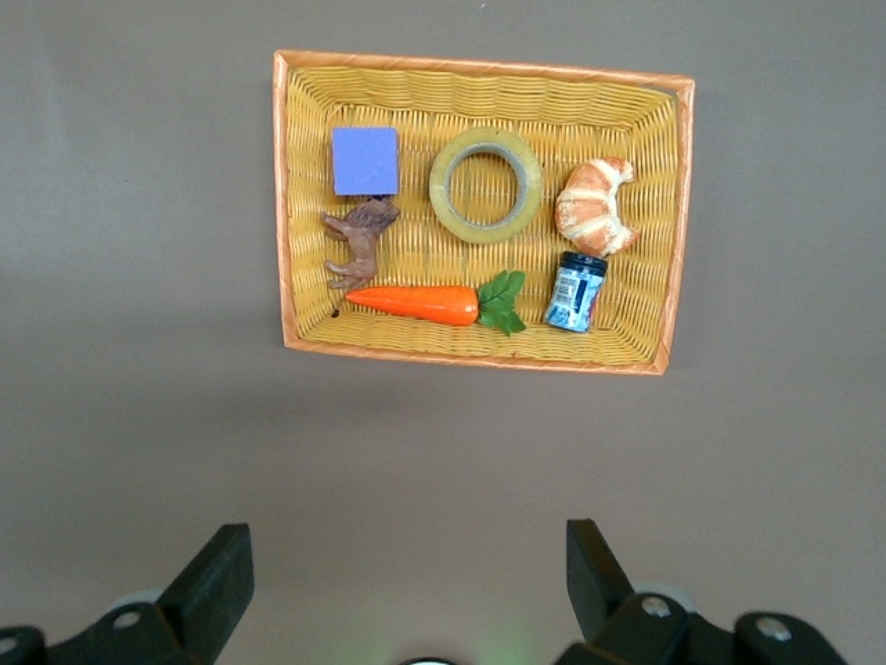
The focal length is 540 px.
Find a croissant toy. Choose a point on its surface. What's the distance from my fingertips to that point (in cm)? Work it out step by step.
Where the fingertips would meet: at (410, 529), depth ≈ 16.4 cm
Croissant toy: at (586, 215), depth ≈ 52.7 cm
Forward = object depth - fingertip depth = 52.7 - 16.4 = 36.3 cm
Right of the fingertips ≈ 14.9 cm
Down from the fingertips ≈ -17.7 cm
Total distance = √(forward² + right² + down²) = √(36.3² + 14.9² + (-17.7)²) = 43.0 cm
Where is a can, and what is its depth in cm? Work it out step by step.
Position in the image: (579, 273)
Edges: (565, 329), (586, 256)
Apparent size = √((586 - 565)² + (329 - 256)²) = 76 px
Actual size ≈ 7.7 cm
Depth = focal length · actual size / apparent size = 540 · 7.7 / 76 = 54.7 cm
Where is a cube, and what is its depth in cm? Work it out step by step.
Position in the image: (364, 151)
Edges: (332, 161), (398, 161)
Apparent size = 398 - 332 = 66 px
Actual size ≈ 6.1 cm
Depth = focal length · actual size / apparent size = 540 · 6.1 / 66 = 49.9 cm
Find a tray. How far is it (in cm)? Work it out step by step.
Position in the image: (576, 114)
Edges: (277, 201), (686, 226)
Apparent size = √((686 - 277)² + (226 - 201)²) = 410 px
Actual size ≈ 39.2 cm
Depth = focal length · actual size / apparent size = 540 · 39.2 / 410 = 51.6 cm
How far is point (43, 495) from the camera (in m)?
0.64
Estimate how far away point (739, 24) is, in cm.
53.9
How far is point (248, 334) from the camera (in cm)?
60.2
